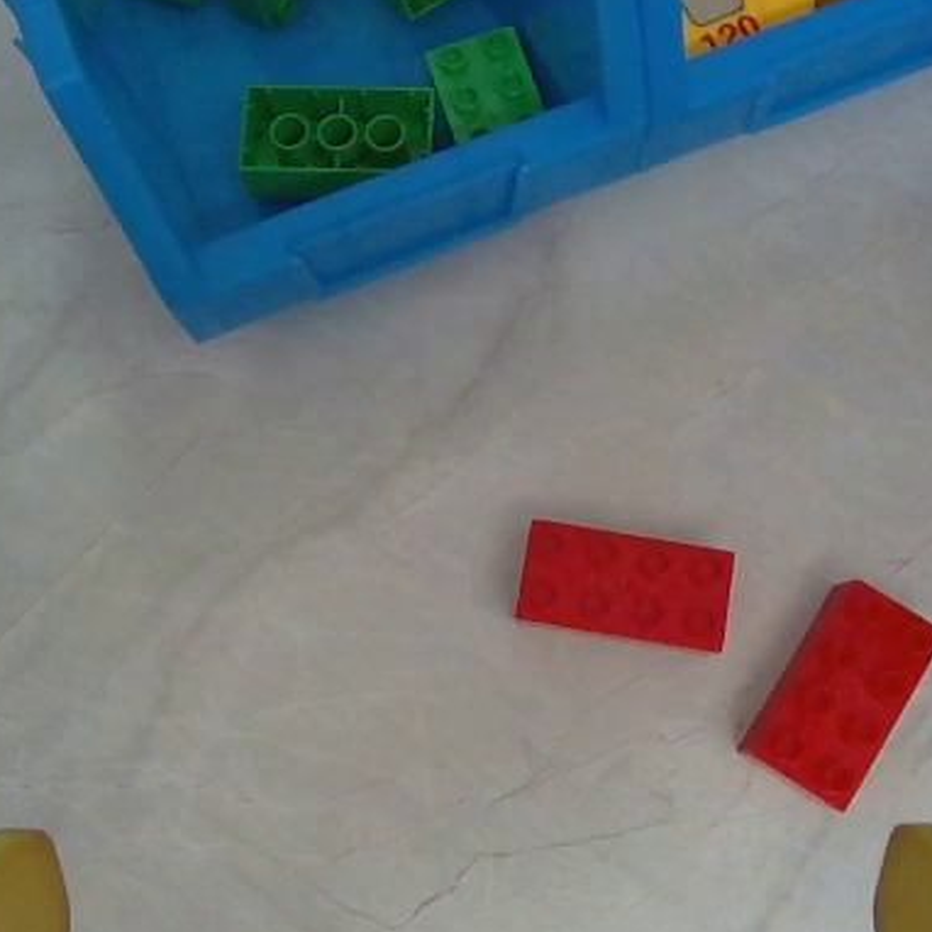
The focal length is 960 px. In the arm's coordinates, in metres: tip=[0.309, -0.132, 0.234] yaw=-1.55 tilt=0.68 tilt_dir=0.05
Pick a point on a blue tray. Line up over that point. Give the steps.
Blue tray: pixel (579, 1)
Going straight down, the gripper lands at: (478, 780)
Offset right in the image ≈ 0.031 m
Offset up in the image ≈ 0.211 m
Image right, in the arm's axes = (cos(yaw), sin(yaw)) = (cos(-1.55), sin(-1.55)) = (0.021, -1.000)
Image up, in the arm's axes = (-sin(yaw), cos(yaw)) = (1.000, 0.021)
Move = offset right * image right + offset up * image up = 0.031 * (0.021, -1.000) + 0.211 * (1.000, 0.021) = (0.212, -0.027) m
New position = tip + move = (0.309, -0.132) + (0.212, -0.027) = (0.521, -0.159) m
Length of the move = sqrt(0.212^2 + (-0.027)^2) = 0.214 m
Lined up to begin with (within 0.02 m)? 0.214 >= 0.02, so no
